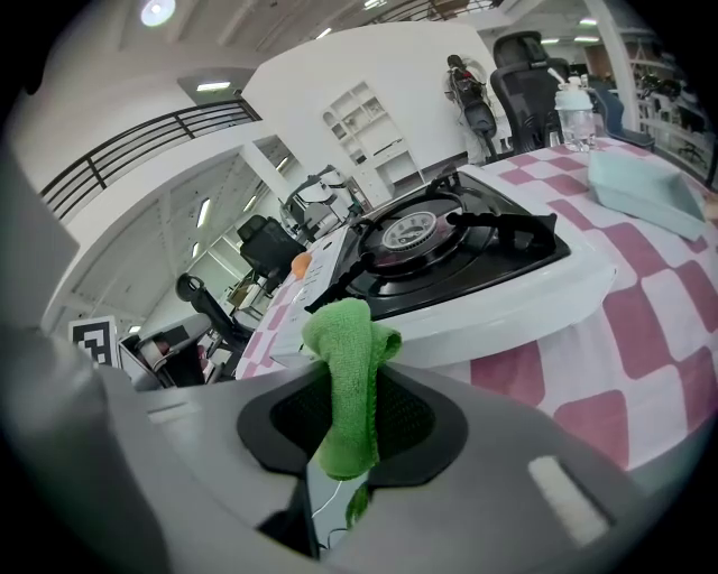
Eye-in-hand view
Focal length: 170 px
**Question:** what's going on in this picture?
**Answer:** a gripper is holding a green cloth in front of a gas stove on a table with a checkered tablecloth, in a big room with office chairs.

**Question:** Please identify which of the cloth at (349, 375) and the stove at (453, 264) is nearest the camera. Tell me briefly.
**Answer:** Looks like the cloth.

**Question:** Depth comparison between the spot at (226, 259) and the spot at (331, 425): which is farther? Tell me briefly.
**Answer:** My answer is the spot at (226, 259).

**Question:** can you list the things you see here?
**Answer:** a green cloth, a gas stove, a checkered tablecloth, a pale blue tray, a clear bottle, an orange round object, office chairs, a white shelf and a railing.

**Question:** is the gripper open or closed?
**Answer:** it's closed on a green cloth.

